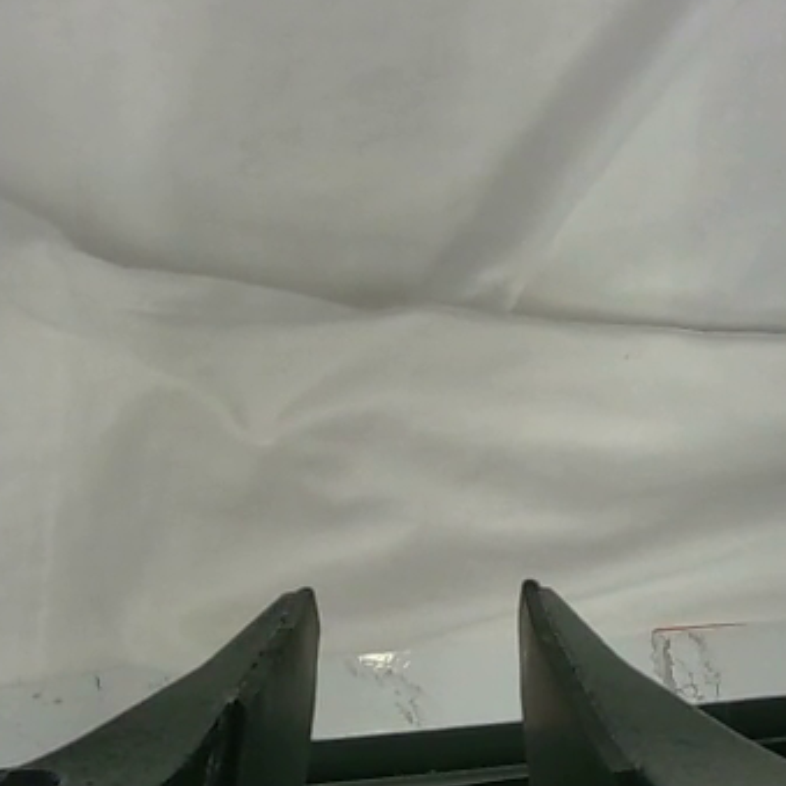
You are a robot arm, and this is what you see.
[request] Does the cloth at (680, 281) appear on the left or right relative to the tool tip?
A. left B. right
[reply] B
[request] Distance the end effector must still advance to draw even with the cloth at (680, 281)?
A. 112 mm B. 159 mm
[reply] B
